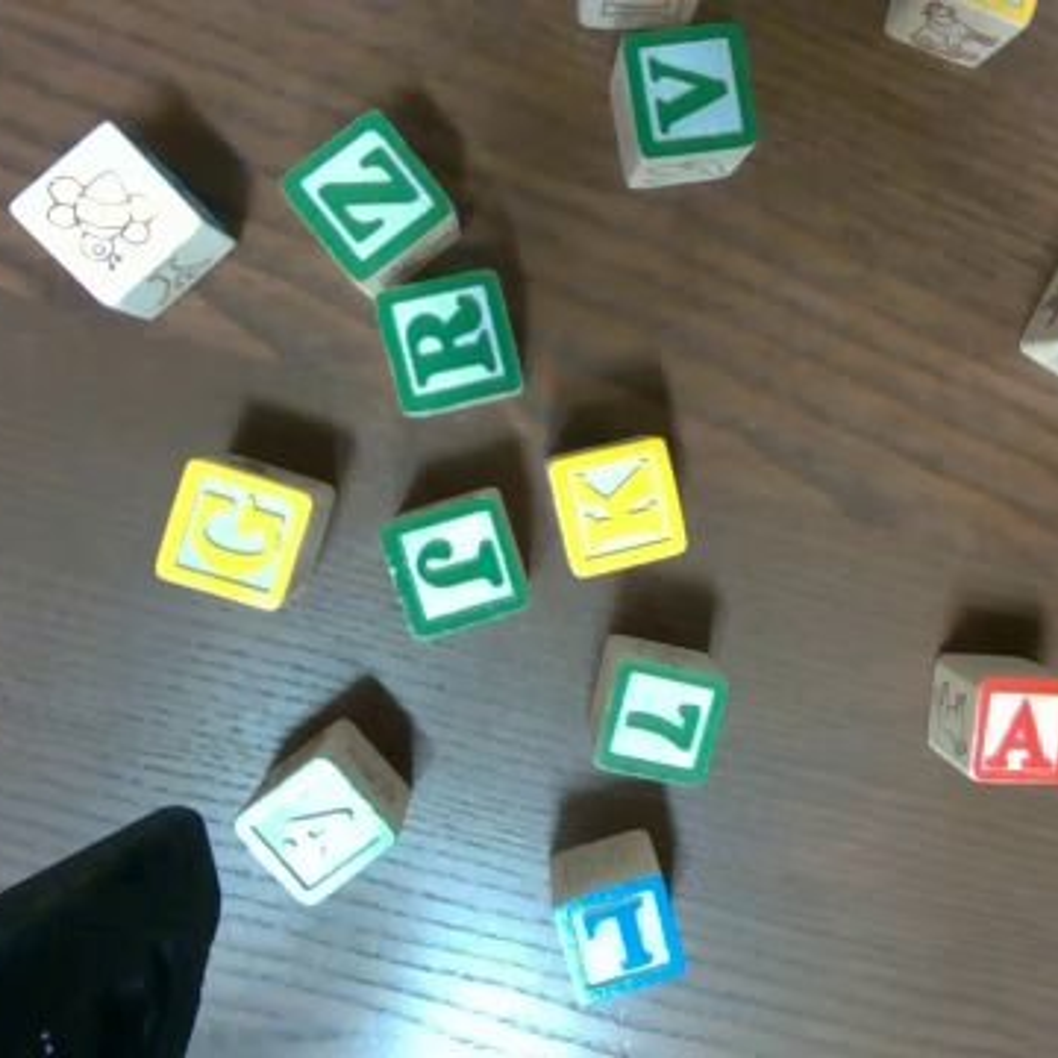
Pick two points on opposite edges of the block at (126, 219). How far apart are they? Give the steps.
True size ≈ 3.2 cm
Edges: (72, 274), (171, 175)
Size in pixels = √((171 - 72)² + (274 - 175)²) = 140 px
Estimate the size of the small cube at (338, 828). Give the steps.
True size ≈ 3.3 cm
Edges: (280, 766), (370, 863)
Size in pixels = √((370 - 280)² + (863 - 766)²) = 132 px
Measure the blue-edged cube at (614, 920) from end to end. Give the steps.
True size ≈ 3.9 cm
Edges: (593, 845), (635, 989)
Size in pixels = √((635 - 593)² + (989 - 845)²) = 150 px
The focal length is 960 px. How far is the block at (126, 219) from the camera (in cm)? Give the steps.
Distance from the camera = focal length × true size / size in pixels = 960 × 3.2 / 140 = 21.9 cm
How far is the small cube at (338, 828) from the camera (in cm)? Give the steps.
Distance from the camera = focal length × true size / size in pixels = 960 × 3.3 / 132 = 24.0 cm
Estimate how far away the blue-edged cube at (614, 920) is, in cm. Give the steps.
Distance from the camera = focal length × true size / size in pixels = 960 × 3.9 / 150 = 25.0 cm
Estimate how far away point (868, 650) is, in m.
0.28
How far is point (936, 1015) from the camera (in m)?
0.30
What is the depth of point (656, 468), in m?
0.24
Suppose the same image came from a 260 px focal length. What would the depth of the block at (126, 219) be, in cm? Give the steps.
Distance from the camera = focal length × true size / size in pixels = 260 × 3.2 / 140 = 5.9 cm
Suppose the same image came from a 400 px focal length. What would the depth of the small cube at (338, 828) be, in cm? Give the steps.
Distance from the camera = focal length × true size / size in pixels = 400 × 3.3 / 132 = 10.0 cm
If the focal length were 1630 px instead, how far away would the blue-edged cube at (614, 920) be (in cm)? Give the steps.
Distance from the camera = focal length × true size / size in pixels = 1630 × 3.9 / 150 = 42.4 cm
